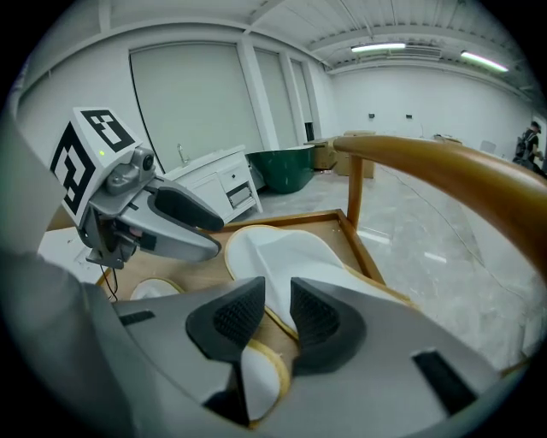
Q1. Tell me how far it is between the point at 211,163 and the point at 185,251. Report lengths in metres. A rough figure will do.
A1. 1.12 metres.

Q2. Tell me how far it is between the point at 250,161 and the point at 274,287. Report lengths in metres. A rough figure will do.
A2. 1.60 metres.

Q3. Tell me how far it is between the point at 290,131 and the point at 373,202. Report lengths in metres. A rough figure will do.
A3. 2.12 metres.

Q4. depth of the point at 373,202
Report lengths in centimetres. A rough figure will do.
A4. 121 centimetres.

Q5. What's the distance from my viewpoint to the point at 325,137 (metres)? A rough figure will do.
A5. 3.07 metres.

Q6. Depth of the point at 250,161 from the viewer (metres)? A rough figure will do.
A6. 1.50 metres.

